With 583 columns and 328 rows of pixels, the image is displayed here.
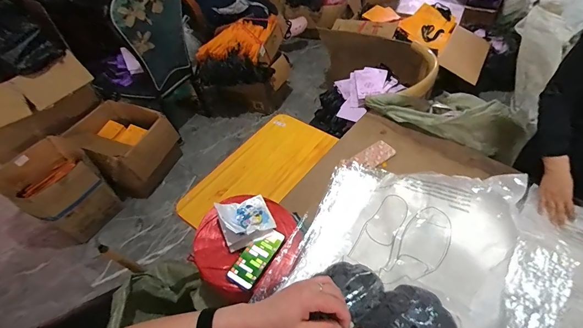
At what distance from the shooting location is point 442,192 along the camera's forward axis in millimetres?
511

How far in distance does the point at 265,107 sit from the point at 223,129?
0.363 meters

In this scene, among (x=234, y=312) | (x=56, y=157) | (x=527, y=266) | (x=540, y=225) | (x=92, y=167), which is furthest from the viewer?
(x=56, y=157)

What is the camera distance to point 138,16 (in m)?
1.534

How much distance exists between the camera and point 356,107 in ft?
4.925

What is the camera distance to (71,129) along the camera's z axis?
1.862 m

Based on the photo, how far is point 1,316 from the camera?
1574 mm

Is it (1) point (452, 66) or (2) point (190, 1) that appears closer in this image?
(1) point (452, 66)

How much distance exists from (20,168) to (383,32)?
239.3cm

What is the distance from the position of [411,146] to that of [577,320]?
0.659 m

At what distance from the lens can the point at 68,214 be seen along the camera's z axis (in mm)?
1627

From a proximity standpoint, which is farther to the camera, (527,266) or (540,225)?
(540,225)

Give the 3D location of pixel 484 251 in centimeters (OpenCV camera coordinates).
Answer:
(27.5, 12.5, 44.7)

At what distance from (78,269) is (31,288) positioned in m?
0.246

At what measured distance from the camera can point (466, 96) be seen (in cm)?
142.6

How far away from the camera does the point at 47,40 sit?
1.604 meters

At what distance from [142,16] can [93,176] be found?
0.833 meters

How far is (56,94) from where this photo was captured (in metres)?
1.782

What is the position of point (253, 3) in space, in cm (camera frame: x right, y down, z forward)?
(-29.5, -124.1, 242.3)

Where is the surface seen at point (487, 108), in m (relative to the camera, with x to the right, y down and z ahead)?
(0.695, -0.196, 1.113)

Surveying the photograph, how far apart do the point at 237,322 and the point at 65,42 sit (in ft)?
6.269

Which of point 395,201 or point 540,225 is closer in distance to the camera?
point 395,201

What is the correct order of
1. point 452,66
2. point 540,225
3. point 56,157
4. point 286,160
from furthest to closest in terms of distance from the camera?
point 452,66
point 56,157
point 286,160
point 540,225
